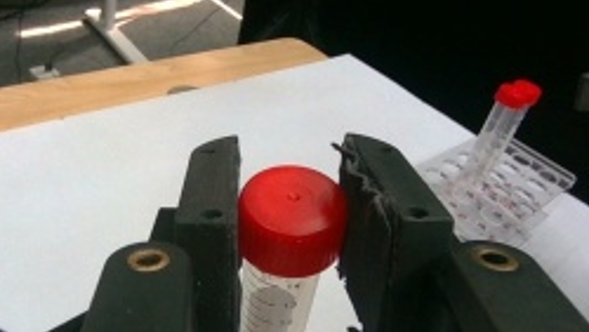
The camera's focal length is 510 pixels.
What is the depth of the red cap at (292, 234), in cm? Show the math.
Physical size: about 2.1 cm
Endpoints: (292, 166), (292, 276)
Size in pixels = 276 - 166 = 110 px
Depth = focal length * physical size / size in pixels = 510 * 2.1 / 110 = 9.7 cm
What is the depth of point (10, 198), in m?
0.371
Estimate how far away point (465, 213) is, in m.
0.349
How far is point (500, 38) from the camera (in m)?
1.079
